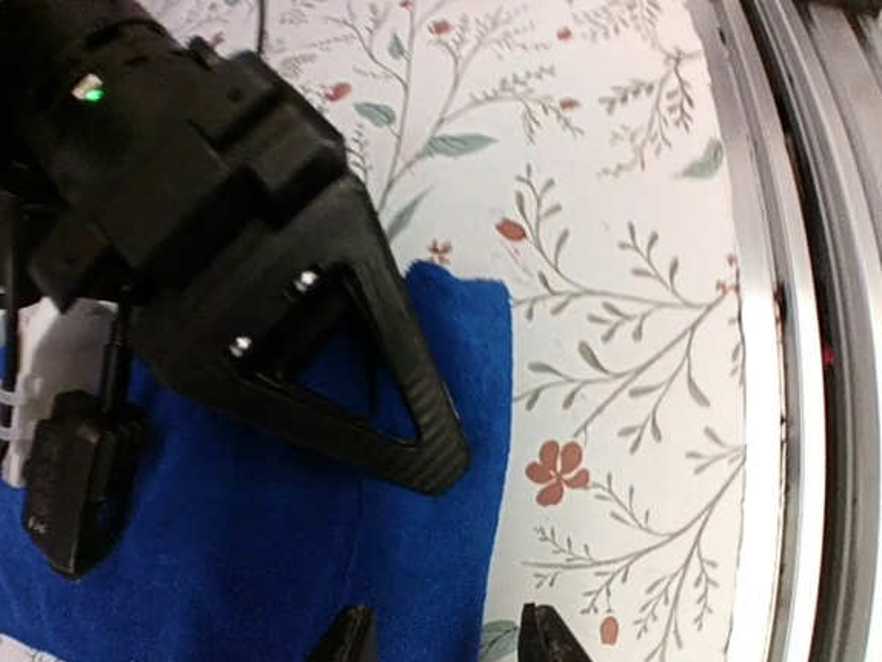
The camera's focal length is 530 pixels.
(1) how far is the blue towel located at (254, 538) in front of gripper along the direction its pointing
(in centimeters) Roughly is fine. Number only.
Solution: 5
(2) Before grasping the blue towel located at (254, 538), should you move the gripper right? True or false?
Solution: False
